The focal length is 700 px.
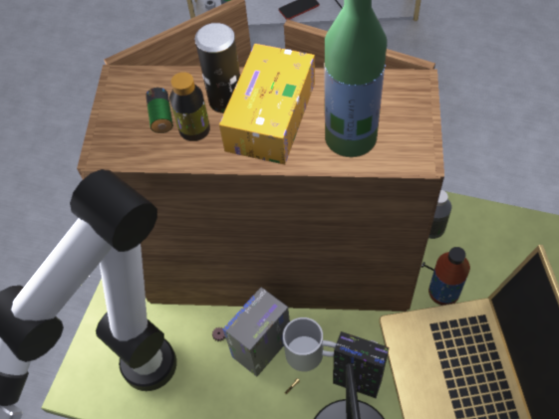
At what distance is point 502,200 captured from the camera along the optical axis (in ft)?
7.619

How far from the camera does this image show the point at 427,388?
125.3 centimetres

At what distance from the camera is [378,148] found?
994mm

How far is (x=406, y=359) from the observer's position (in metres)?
1.285

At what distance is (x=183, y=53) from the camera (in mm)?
1182

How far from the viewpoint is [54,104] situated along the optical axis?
265.5cm

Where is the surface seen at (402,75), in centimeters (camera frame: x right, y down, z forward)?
(18.7, -20.5, 106.5)

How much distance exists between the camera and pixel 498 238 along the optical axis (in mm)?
1424

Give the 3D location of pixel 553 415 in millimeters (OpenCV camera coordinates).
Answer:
(461, 347, 1142)

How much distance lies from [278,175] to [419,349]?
51.6 cm

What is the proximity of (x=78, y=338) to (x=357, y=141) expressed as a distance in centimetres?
72.8

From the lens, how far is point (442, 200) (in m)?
1.341

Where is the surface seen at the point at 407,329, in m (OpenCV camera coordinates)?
(0.244, 0.231, 1.316)

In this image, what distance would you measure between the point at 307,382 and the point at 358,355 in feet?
0.642

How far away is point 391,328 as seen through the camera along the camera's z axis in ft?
4.328
